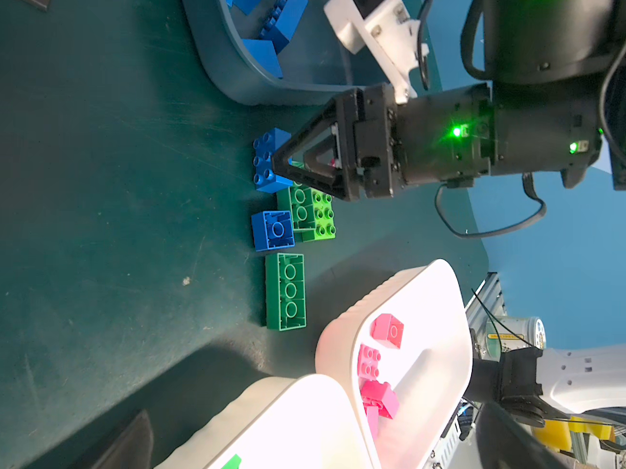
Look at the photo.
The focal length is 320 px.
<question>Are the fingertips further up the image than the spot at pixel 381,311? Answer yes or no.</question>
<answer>No.</answer>
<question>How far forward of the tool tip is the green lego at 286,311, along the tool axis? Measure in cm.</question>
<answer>16.1 centimetres.</answer>
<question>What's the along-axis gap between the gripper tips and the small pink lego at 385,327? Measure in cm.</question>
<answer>23.2 centimetres.</answer>
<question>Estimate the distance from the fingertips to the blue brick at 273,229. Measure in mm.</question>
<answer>208 millimetres.</answer>
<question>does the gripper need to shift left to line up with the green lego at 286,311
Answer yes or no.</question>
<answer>Yes.</answer>
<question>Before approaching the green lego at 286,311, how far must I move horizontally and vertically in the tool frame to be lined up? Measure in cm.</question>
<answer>2.3 centimetres to the left, 10.5 centimetres down.</answer>
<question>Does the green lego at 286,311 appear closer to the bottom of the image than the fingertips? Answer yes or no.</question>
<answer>No.</answer>
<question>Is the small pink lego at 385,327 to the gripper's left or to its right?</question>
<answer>Right.</answer>
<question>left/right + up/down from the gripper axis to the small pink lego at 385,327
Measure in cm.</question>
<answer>8.7 centimetres to the right, 19.1 centimetres down.</answer>
